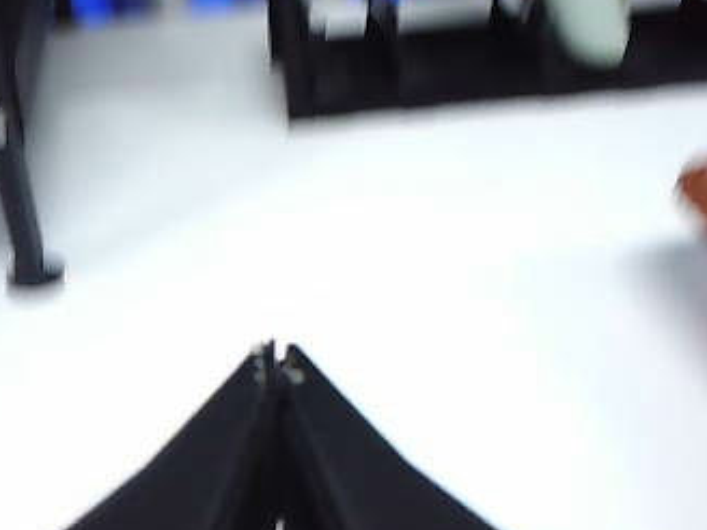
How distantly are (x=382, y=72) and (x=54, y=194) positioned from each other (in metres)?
0.23

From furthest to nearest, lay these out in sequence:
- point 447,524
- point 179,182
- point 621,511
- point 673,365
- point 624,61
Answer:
point 624,61
point 179,182
point 673,365
point 621,511
point 447,524

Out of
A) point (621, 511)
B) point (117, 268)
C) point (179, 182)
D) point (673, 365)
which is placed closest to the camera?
point (621, 511)

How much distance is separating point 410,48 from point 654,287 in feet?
0.87

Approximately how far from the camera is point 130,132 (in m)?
0.61

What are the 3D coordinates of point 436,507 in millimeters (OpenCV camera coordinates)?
(7, 21, 90)

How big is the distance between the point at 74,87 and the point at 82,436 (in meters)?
0.34

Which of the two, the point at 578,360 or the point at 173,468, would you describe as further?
the point at 578,360

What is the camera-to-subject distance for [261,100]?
0.64 meters

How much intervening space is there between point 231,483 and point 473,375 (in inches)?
13.32

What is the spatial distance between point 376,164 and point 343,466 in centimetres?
48.2

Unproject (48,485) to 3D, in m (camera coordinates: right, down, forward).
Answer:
(-0.116, 0.084, 0.375)

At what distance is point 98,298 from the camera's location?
0.47 metres

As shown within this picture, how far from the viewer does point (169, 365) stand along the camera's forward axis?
1.413 ft

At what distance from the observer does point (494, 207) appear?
531mm

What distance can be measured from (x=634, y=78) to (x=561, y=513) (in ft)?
1.17

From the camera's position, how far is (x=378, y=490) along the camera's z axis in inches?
3.62

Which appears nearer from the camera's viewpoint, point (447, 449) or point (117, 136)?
point (447, 449)

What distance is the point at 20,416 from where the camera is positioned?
40.4 centimetres

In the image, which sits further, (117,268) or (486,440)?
(117,268)

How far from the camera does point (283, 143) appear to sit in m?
0.59

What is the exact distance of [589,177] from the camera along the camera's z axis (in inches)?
21.93

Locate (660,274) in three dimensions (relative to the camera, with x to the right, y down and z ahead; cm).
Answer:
(14.5, 0.4, 48.2)
